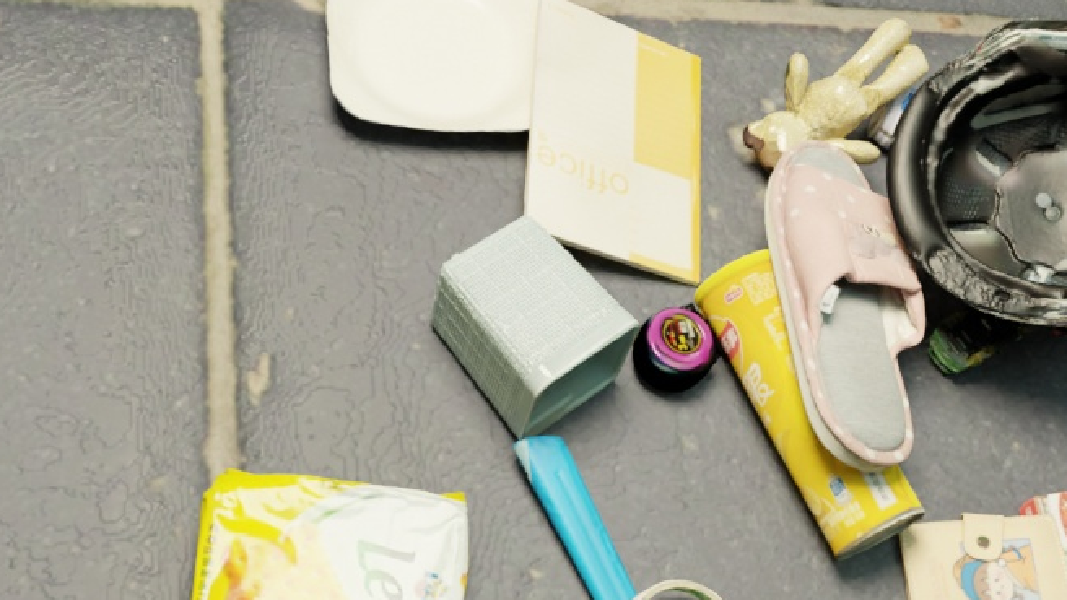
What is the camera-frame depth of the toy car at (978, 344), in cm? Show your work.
Edges: (944, 375), (1018, 324)
Physical span parallel to the image plane ≈ 6.8 cm
Span in the image = √((1018 − 944)² + (375 − 324)²) = 90 px
Focal length ≈ 1490 px
Depth = focal length × physical span ÷ span in the image = 1490 × 6.8 ÷ 90 = 112.6 cm
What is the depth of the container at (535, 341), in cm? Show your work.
Edges: (473, 243), (590, 399)
Physical span parallel to the image plane ≈ 12.9 cm
Span in the image = √((590 − 473)² + (399 − 243)²) = 195 px
Depth = focal length × physical span ÷ span in the image = 1490 × 12.9 ÷ 195 = 98.6 cm
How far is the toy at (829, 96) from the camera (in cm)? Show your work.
Edges: (742, 139), (928, 70)
Physical span parallel to the image plane ≈ 15.1 cm
Span in the image = √((928 − 742)² + (139 − 70)²) = 198 px
Depth = focal length × physical span ÷ span in the image = 1490 × 15.1 ÷ 198 = 113.6 cm
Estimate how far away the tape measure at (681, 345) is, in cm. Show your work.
Edges: (675, 307), (675, 394)
Physical span parallel to the image plane ≈ 6.1 cm
Span in the image = 394 − 307 = 87 px
Depth = focal length × physical span ÷ span in the image = 1490 × 6.1 ÷ 87 = 104.5 cm
